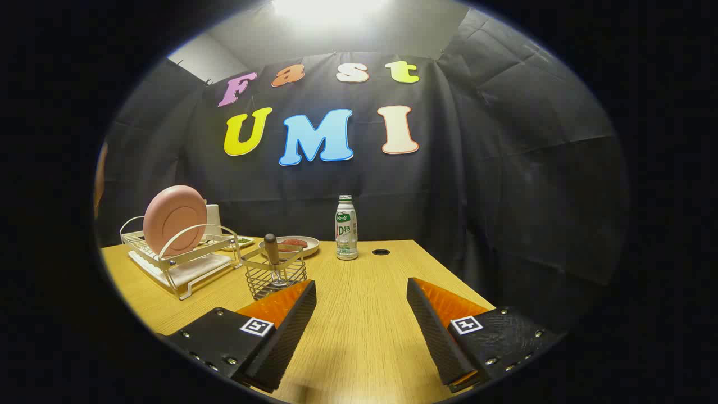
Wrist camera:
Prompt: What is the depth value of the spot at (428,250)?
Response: 738 mm.

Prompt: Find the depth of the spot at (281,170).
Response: 792 mm.

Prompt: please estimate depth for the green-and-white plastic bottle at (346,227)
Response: 474 mm.

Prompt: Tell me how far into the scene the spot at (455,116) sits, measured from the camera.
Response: 704 mm.

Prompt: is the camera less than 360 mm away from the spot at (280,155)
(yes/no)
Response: No.

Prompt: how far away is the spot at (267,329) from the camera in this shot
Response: 59 mm.

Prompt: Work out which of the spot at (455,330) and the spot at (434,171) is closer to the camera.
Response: The spot at (455,330).

